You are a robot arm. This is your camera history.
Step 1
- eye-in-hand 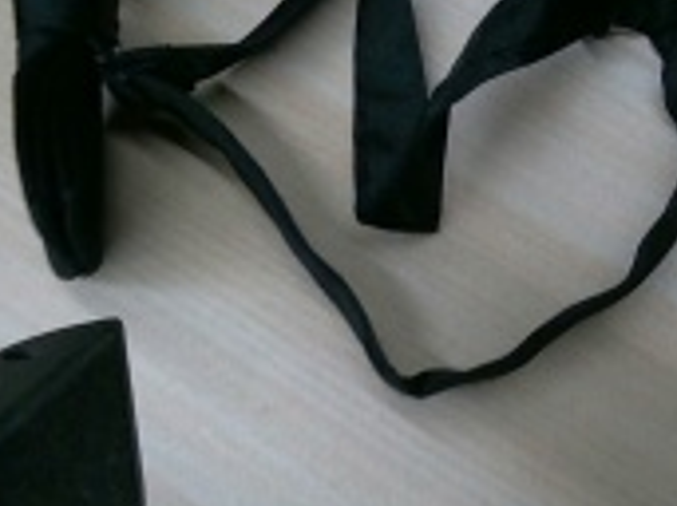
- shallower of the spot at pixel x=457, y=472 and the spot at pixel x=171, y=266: the spot at pixel x=457, y=472
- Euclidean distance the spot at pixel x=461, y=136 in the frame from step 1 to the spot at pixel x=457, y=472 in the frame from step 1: 6.5 cm
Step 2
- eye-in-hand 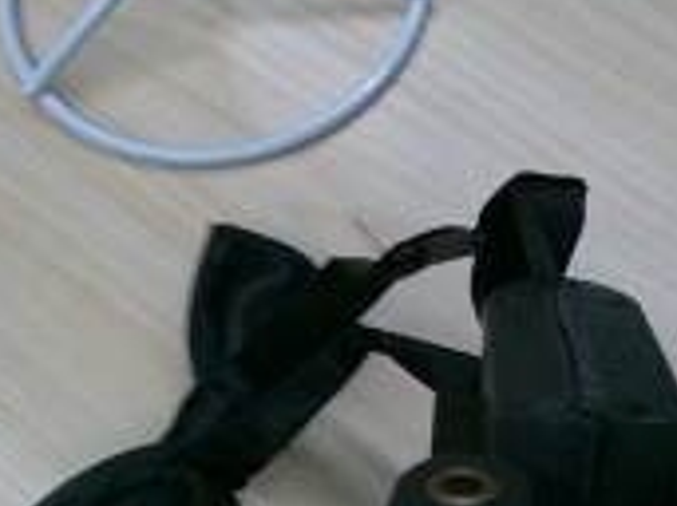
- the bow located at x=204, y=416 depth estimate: 21.8 cm
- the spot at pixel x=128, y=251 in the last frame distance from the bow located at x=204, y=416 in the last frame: 6.4 cm
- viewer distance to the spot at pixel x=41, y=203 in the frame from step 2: 26.9 cm
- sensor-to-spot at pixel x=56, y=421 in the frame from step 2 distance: 24.4 cm
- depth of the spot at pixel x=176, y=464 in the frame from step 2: 22.4 cm
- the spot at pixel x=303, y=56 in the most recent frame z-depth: 27.8 cm
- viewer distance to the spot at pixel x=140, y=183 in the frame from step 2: 26.8 cm
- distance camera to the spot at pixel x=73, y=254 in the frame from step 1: 17.5 cm
